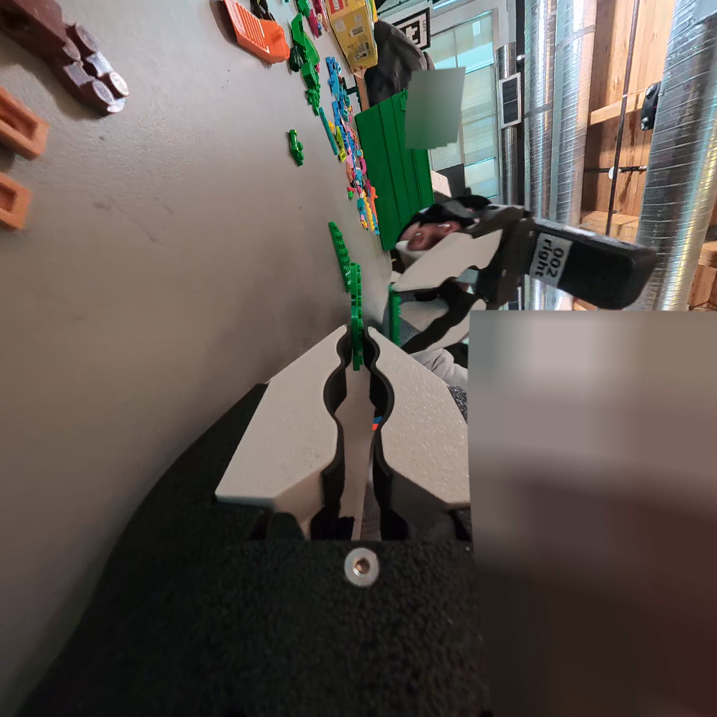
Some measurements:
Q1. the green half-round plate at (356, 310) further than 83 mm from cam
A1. yep

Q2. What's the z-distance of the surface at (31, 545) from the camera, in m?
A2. 0.049 m

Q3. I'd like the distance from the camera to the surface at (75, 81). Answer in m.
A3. 0.066 m

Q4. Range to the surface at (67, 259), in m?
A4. 0.062 m

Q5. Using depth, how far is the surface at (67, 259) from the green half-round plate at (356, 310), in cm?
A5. 9.5 cm

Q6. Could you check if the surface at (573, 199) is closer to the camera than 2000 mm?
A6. nope

